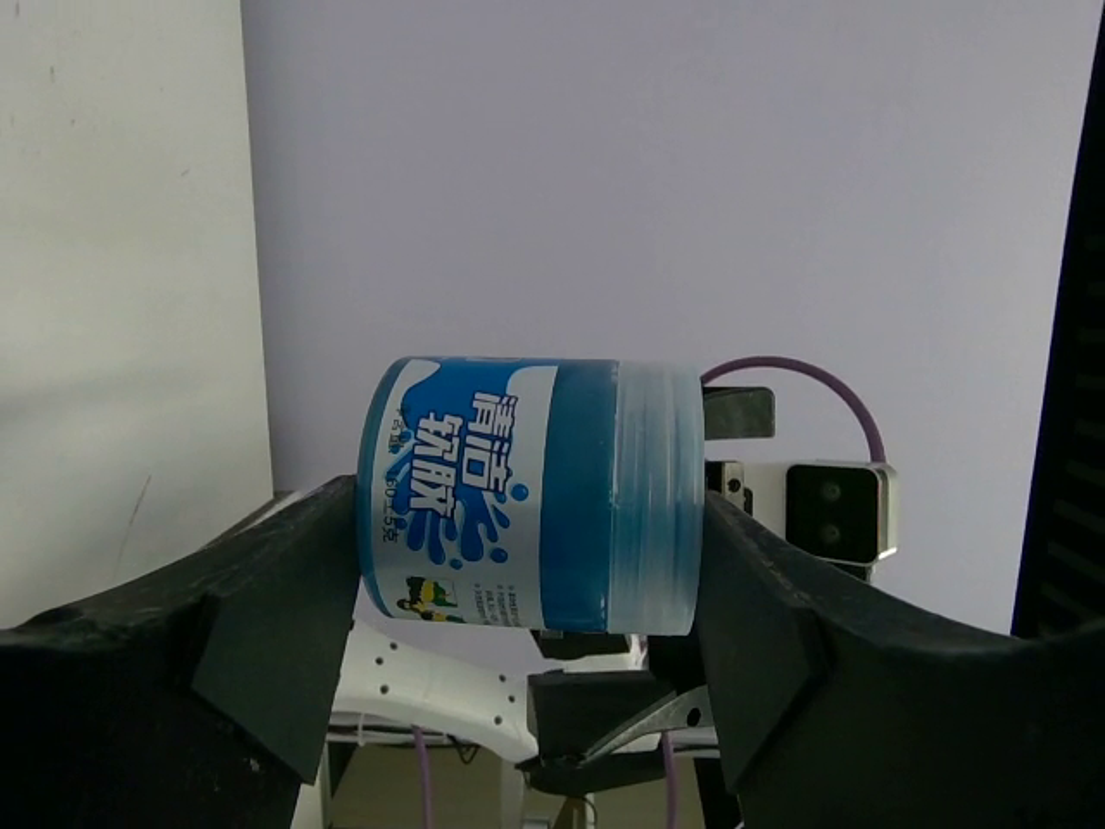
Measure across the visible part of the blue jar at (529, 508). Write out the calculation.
True size ≈ 5.8 cm
Opposite edges: (526, 626), (535, 360)
Apparent size = √((535 − 526)² + (626 − 360)²) = 266 px
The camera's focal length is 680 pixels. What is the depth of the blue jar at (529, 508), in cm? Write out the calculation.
Depth = focal length × true size / apparent size = 680 × 5.8 / 266 = 14.8 cm
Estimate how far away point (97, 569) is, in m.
0.480
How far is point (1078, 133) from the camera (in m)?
0.706
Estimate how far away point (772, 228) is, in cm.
73.6
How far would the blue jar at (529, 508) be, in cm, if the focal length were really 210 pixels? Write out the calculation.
Depth = focal length × true size / apparent size = 210 × 5.8 / 266 = 4.6 cm
